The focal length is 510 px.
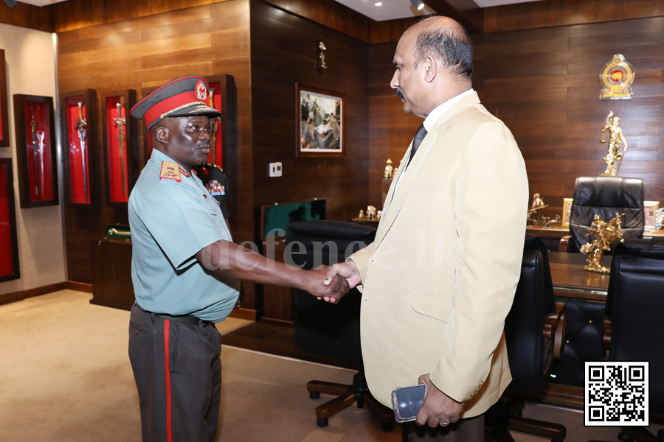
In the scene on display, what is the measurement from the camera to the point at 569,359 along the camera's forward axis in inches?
117

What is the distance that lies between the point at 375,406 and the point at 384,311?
5.01ft

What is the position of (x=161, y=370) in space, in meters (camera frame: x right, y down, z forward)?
(-0.57, 0.50, 1.70)

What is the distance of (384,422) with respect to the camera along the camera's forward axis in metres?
2.61

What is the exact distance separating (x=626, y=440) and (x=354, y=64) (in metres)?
4.92

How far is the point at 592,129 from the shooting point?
5.52 m

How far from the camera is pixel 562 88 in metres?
5.59

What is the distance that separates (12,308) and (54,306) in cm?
36

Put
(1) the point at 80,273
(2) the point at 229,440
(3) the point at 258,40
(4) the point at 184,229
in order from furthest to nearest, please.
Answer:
1. (1) the point at 80,273
2. (3) the point at 258,40
3. (2) the point at 229,440
4. (4) the point at 184,229

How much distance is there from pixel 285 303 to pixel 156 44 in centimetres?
273

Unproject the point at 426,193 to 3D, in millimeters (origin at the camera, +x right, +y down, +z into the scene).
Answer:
(228, -67, 1240)

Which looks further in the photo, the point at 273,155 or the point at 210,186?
the point at 273,155

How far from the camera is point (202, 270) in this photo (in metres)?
1.73

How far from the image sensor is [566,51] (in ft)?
18.2

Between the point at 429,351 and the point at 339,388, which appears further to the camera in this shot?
the point at 339,388

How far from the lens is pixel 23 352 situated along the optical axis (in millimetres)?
3732

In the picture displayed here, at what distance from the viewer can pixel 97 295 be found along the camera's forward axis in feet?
16.4

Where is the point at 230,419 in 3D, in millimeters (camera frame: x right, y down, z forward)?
(-543, 1064, 2734)

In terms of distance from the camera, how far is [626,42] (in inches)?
209

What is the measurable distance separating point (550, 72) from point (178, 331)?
5.28 metres

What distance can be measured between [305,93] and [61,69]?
267cm

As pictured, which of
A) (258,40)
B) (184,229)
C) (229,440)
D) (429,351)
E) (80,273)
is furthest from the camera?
(80,273)
